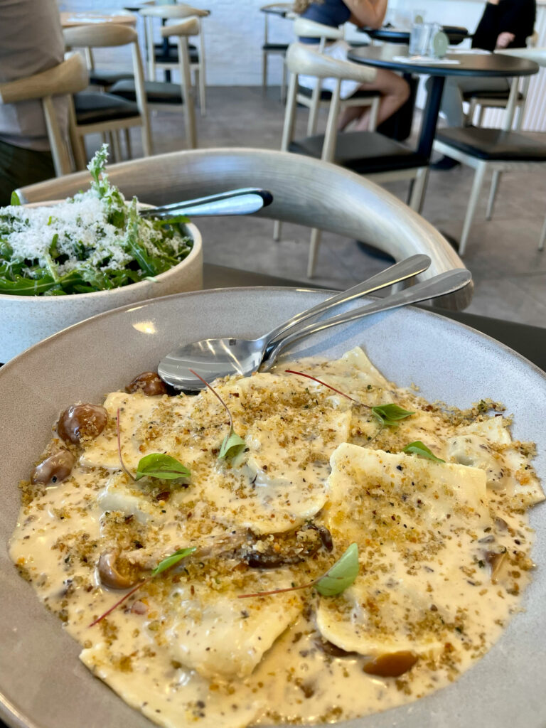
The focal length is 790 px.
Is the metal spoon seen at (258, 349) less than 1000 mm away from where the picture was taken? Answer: yes
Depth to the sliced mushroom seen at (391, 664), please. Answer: 377 mm
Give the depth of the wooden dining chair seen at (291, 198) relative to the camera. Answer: 774 mm
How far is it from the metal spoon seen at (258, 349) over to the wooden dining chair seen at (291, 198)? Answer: 289 mm
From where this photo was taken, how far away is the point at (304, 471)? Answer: 460 mm
